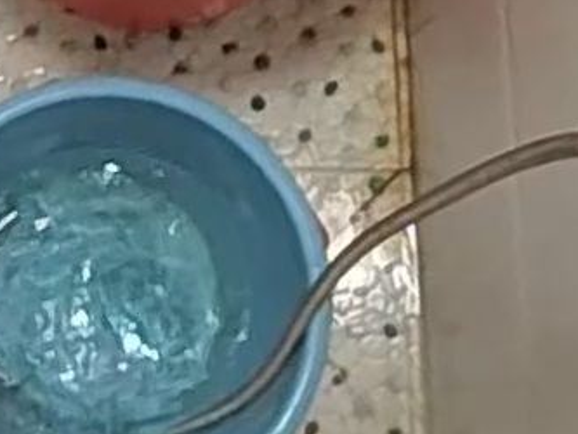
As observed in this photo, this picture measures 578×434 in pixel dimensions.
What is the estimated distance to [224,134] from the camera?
3.163 feet

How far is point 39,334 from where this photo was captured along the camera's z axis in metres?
1.091

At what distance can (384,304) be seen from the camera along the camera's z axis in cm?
124.8

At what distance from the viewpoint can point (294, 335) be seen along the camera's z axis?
0.940 m

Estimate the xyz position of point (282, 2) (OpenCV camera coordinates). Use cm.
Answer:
(-0.7, -23.1, 127.5)

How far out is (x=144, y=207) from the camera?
1.159 m

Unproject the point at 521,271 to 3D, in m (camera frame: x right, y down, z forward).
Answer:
(0.177, 0.040, 0.980)

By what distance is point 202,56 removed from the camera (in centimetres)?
126.1

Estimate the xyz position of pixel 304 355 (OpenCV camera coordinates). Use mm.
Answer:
(9, 104, 933)

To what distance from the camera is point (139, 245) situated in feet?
3.770

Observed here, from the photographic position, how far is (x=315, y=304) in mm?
916

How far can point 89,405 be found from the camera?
3.565ft
